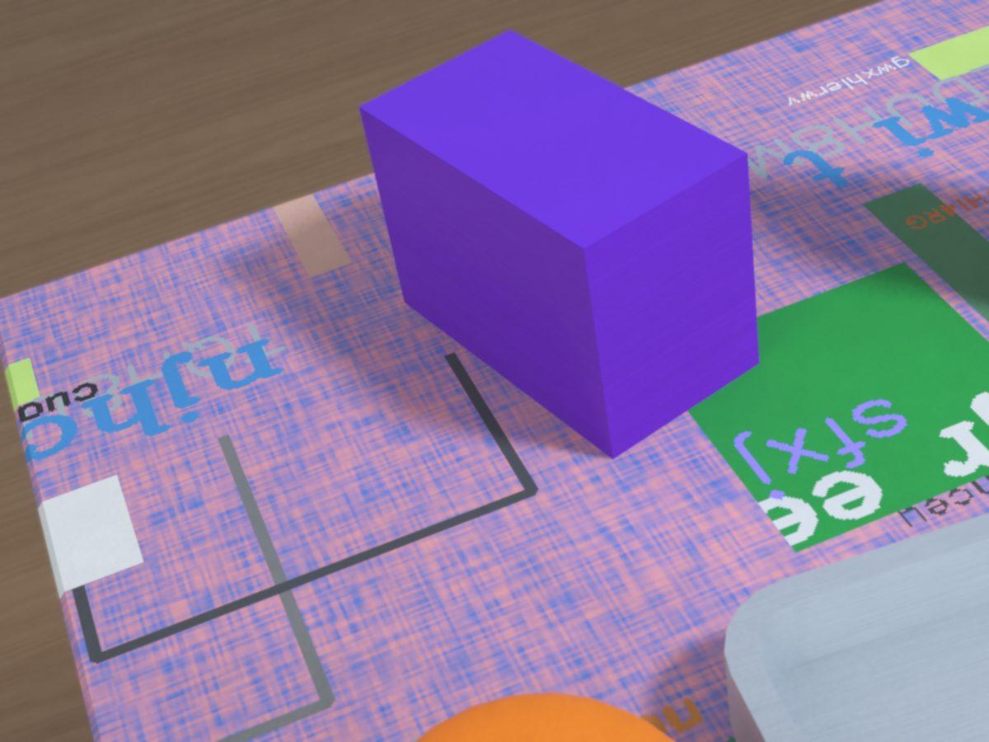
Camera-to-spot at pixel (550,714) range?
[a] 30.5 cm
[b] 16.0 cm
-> a
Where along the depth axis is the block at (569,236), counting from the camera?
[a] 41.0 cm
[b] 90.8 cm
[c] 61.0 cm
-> a
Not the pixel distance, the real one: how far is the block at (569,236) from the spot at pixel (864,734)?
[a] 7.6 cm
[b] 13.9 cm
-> b
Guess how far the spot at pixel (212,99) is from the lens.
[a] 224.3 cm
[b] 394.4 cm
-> a
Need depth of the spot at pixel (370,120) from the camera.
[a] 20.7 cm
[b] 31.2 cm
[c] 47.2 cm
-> c
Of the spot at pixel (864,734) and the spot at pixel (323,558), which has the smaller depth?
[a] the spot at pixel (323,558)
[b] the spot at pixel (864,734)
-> b
